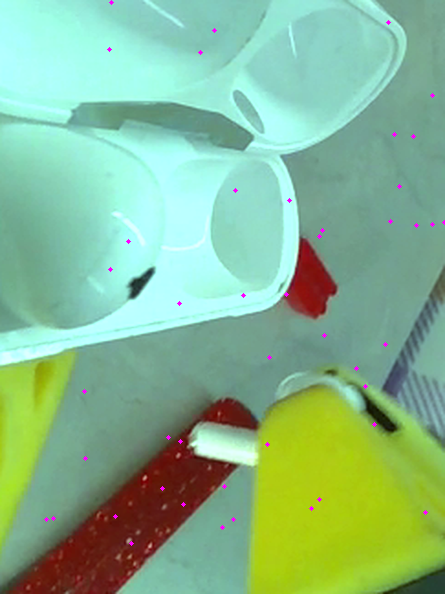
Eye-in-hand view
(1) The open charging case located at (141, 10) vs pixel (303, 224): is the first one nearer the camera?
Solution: yep
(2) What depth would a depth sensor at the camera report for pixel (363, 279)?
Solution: Close to 59.7 cm.
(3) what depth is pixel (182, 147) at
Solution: The depth is 7.5 cm.
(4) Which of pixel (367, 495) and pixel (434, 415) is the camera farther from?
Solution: Looks like pixel (434, 415).
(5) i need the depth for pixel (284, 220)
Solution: Close to 9.1 cm.
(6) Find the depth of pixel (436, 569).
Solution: It's about 10.7 cm away.
